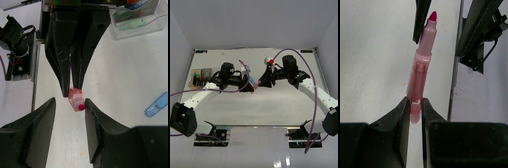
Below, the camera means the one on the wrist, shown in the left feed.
### Which direction and how far sideways to align the fingertips with the blue pen at (x=161, y=102)? A rough figure will do. Answer in a sentence.
It's 22 centimeters right.

### Would the blue pen at (x=161, y=102) remain out ahead of the end effector after it moves 5 centimeters forward? Answer yes or no.
Yes

